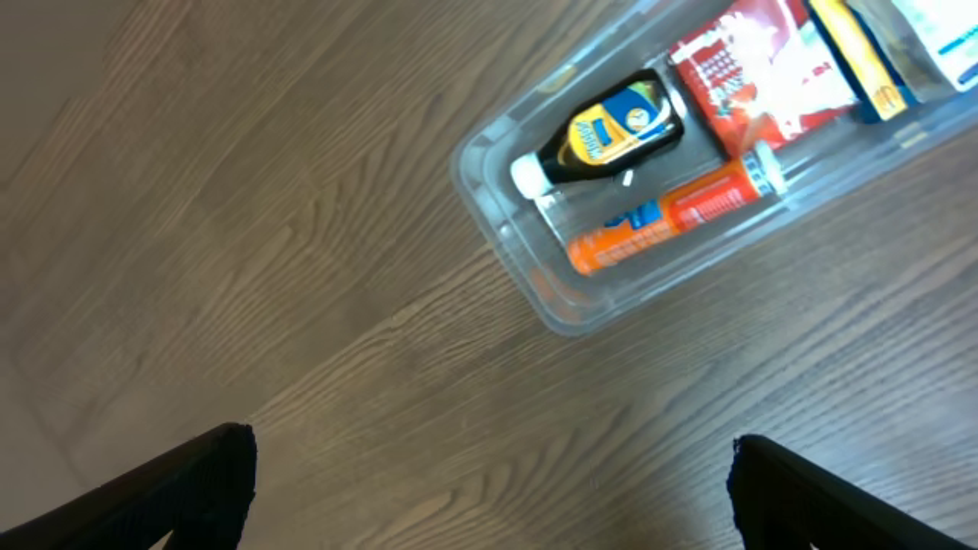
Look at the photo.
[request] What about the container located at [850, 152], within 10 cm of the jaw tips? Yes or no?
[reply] no
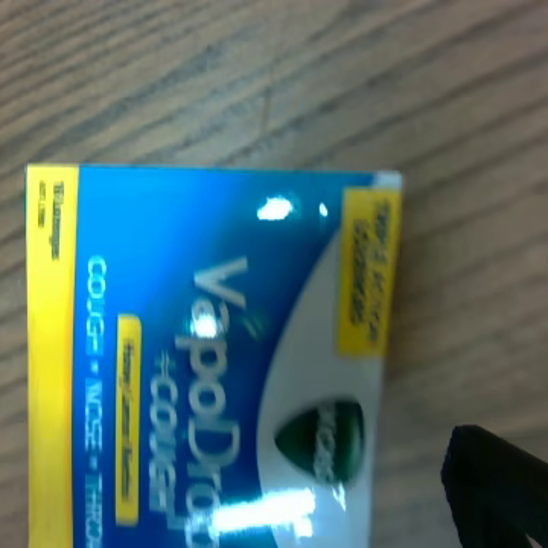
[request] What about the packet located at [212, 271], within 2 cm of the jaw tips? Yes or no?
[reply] no
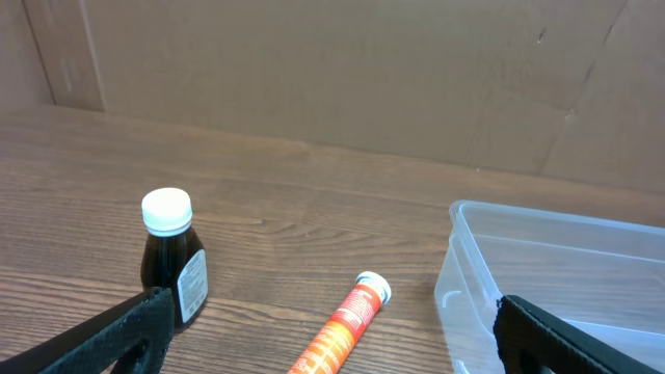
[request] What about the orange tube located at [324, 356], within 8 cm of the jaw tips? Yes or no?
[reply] no
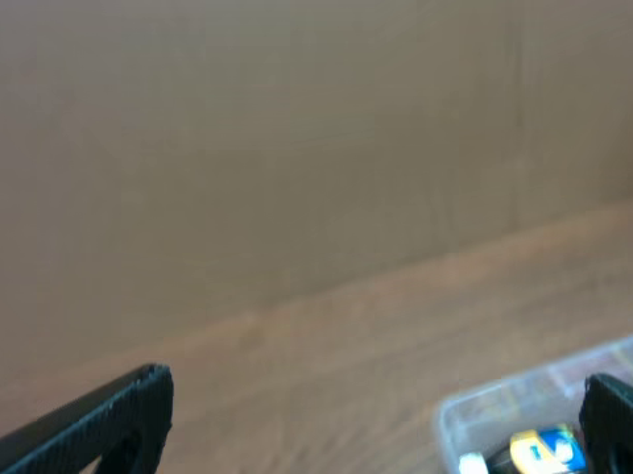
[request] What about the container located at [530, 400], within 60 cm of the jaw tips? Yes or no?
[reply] yes
